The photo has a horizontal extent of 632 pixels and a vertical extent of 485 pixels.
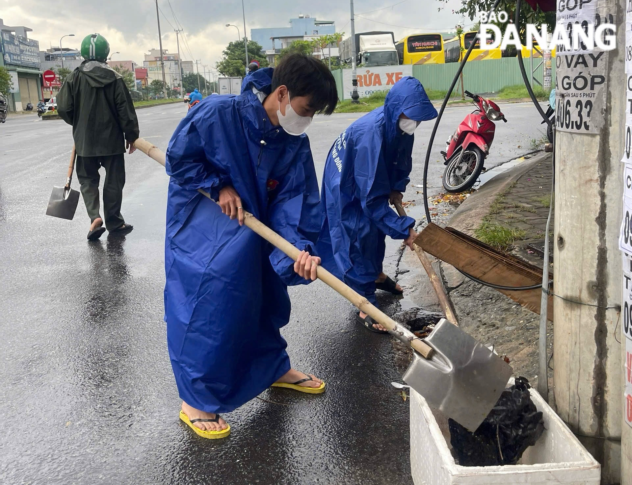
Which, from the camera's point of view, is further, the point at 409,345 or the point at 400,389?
the point at 400,389

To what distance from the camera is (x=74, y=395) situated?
3328 millimetres

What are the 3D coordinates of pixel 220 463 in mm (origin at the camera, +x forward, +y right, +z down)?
(2711, -413, 952)

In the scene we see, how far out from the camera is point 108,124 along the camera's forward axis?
645 cm

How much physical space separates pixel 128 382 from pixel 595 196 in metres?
2.56

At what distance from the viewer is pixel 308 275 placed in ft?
8.70

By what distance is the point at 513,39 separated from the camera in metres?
3.65

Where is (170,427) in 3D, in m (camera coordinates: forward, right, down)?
(3.01, -0.69, 0.88)

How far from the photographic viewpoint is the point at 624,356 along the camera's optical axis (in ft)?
6.73

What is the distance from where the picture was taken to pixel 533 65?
3061cm

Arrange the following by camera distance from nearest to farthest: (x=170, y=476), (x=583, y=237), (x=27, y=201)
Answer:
(x=583, y=237) → (x=170, y=476) → (x=27, y=201)

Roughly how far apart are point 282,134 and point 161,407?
4.93ft

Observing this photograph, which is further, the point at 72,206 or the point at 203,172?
the point at 72,206

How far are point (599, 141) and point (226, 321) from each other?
168 centimetres

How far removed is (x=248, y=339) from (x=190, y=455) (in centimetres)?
57

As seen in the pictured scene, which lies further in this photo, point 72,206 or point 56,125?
point 56,125

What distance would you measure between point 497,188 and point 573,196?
17.4ft

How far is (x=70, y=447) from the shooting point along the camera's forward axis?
9.29 ft

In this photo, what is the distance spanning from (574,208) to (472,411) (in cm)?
81

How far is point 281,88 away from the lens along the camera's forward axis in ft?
9.20

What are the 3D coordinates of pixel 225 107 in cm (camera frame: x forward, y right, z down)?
(280, -40, -60)

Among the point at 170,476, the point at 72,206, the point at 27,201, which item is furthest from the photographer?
the point at 27,201

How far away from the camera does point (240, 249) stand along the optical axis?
9.20 ft
